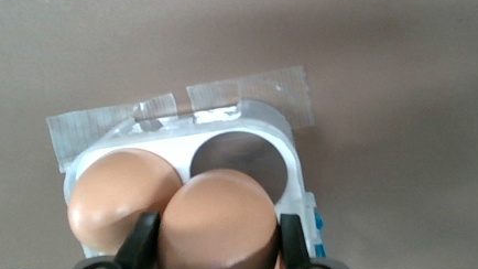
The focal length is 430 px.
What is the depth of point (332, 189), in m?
0.216
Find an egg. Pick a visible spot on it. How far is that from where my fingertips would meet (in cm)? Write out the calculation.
Where the fingertips would meet: pixel (221, 237), depth ≈ 16.4 cm
Egg: pixel (218, 235), depth ≈ 13.1 cm
Ahead = object depth - fingertip depth = 13.1 - 16.4 = -3.3 cm
Right of the fingertips ≈ 0.1 cm
Down from the fingertips ≈ -1.3 cm
Distance = sqrt(ahead^2 + right^2 + down^2) = sqrt((-3.3)^2 + 0.1^2 + (-1.3)^2) = 3.5 cm
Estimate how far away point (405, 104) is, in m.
0.202
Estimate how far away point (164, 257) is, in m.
0.133
